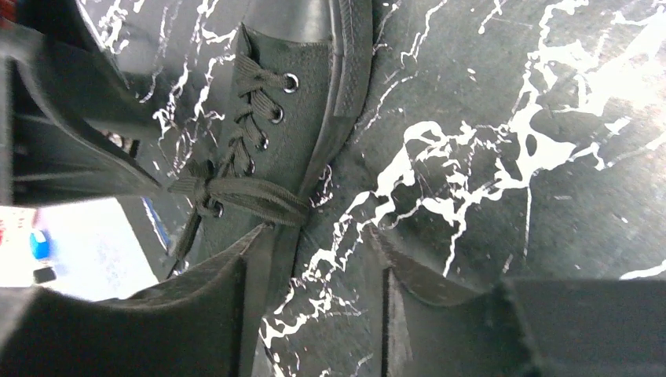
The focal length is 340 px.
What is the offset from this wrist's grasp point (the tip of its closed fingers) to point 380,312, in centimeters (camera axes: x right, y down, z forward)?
(2.3, 2.1, -4.1)

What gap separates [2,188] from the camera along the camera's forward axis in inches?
7.00

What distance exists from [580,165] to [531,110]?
3.0 cm

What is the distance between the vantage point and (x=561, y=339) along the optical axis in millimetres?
30

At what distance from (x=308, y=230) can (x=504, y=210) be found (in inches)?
4.85

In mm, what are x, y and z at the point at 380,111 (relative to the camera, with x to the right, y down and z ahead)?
(26, -44, 187)

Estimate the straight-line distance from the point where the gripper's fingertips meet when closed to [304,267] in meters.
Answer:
0.096

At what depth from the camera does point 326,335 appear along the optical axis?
234 millimetres

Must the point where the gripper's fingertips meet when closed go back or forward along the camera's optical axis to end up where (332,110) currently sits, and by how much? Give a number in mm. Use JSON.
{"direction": "forward", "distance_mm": 25}

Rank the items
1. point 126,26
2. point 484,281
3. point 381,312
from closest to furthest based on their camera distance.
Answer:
point 381,312
point 484,281
point 126,26

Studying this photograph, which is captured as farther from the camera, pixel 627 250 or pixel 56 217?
pixel 56 217

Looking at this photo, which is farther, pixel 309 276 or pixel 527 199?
pixel 309 276

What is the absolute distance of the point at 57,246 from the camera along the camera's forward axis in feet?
2.019

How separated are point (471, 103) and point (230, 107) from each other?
0.140 metres

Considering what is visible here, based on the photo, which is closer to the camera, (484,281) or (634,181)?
(634,181)

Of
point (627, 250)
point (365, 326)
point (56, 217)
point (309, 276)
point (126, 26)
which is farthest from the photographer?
point (56, 217)

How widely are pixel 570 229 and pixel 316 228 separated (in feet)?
0.459

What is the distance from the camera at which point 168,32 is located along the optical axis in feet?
0.992

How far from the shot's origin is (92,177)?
20.7 centimetres

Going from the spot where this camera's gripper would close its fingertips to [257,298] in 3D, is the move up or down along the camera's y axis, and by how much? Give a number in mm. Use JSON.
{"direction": "down", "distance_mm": 22}

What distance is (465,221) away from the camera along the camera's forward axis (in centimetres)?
16.7

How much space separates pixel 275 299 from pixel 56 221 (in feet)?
1.874

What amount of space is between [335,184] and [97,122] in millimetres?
184

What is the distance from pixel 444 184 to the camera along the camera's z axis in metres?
0.171

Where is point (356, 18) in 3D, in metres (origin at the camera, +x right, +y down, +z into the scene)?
(0.011, -0.081, 0.158)

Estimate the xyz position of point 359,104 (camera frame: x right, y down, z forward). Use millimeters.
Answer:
(14, -47, 182)

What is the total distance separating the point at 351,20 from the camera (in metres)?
0.157
